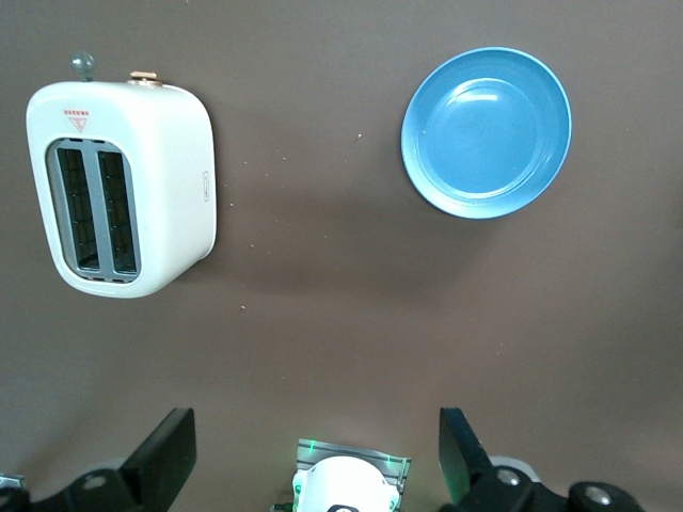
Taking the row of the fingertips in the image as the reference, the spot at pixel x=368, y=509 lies below it.
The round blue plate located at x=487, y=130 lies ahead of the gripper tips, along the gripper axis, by 361 millimetres.
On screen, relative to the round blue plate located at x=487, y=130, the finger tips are lower.
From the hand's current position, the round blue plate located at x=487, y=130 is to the right.
